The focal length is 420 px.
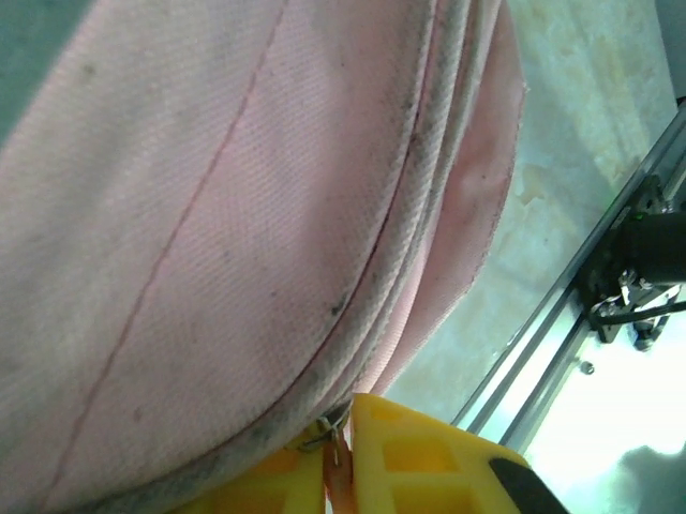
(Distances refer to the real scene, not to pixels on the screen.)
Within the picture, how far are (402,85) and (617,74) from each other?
427mm

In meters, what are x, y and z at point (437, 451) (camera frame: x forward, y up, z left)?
(0.070, -0.033, -0.017)

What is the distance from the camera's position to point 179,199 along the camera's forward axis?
6.6 cm

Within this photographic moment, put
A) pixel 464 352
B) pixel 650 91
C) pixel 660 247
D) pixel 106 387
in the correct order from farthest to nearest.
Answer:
pixel 650 91 → pixel 660 247 → pixel 464 352 → pixel 106 387

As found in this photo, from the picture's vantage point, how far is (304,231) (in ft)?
0.243

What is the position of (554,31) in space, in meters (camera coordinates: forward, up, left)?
(0.314, 0.170, -0.163)

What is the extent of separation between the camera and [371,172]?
78 mm

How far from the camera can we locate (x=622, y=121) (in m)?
0.396

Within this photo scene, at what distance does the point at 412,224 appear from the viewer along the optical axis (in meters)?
0.079

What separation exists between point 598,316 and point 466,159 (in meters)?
0.284

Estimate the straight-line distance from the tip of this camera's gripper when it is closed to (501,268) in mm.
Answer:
191

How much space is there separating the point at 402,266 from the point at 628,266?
35.9 cm

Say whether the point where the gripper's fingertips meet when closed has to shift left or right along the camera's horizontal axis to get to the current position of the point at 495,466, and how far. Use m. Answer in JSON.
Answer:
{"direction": "right", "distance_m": 0.021}

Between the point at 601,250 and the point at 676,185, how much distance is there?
0.207 meters

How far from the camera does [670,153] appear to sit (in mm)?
471

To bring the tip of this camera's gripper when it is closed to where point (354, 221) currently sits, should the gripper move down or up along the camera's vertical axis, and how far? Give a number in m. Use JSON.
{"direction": "up", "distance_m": 0.041}

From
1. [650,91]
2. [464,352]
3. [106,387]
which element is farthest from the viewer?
[650,91]

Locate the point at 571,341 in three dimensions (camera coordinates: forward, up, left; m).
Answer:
(0.313, -0.063, -0.175)

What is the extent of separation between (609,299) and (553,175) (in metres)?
0.116

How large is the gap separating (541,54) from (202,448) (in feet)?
1.110

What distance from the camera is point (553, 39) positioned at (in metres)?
0.312

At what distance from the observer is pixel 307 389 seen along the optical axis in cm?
6.9

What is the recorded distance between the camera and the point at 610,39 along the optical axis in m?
0.387

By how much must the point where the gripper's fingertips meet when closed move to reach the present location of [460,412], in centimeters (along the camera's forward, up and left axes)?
(13.3, -5.0, -6.4)

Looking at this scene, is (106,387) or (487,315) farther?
(487,315)

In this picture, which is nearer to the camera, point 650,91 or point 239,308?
point 239,308

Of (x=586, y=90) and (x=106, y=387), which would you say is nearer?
(x=106, y=387)
